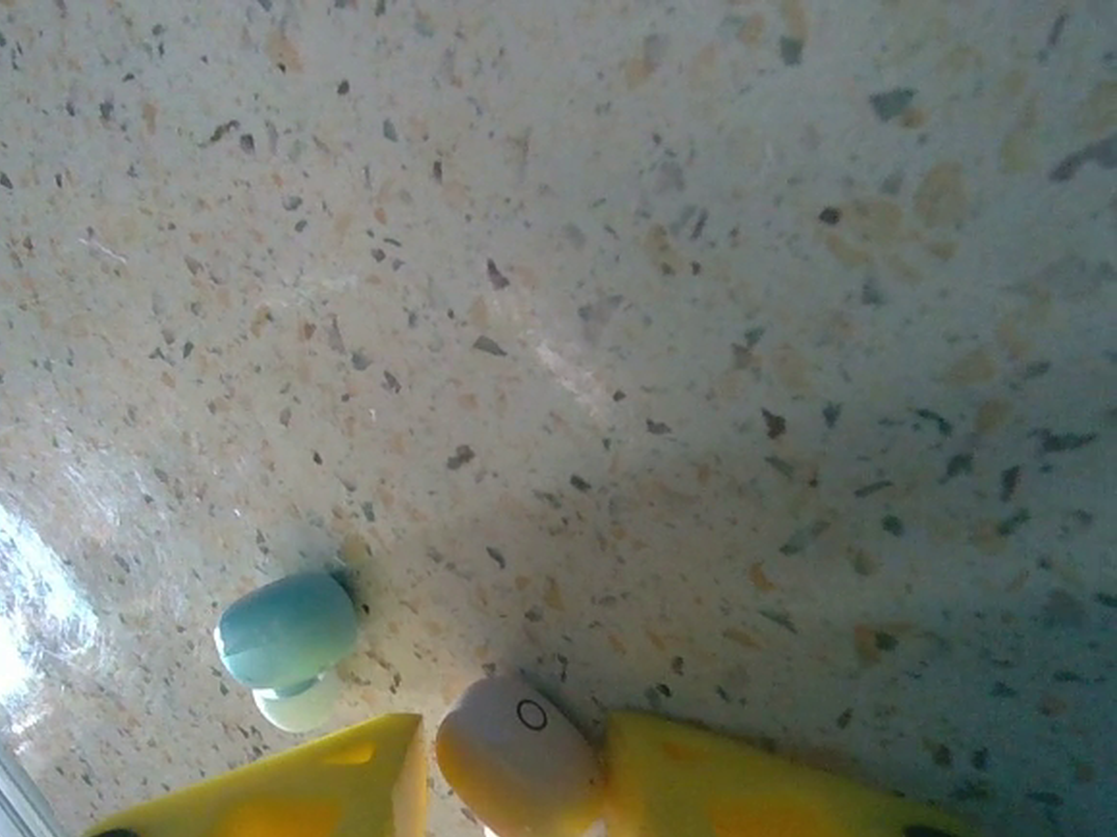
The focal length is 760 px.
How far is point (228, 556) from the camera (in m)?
0.12
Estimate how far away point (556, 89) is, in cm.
6.8
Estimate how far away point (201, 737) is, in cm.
14.5
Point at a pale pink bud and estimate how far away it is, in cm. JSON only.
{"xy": [519, 762], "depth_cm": 8.8}
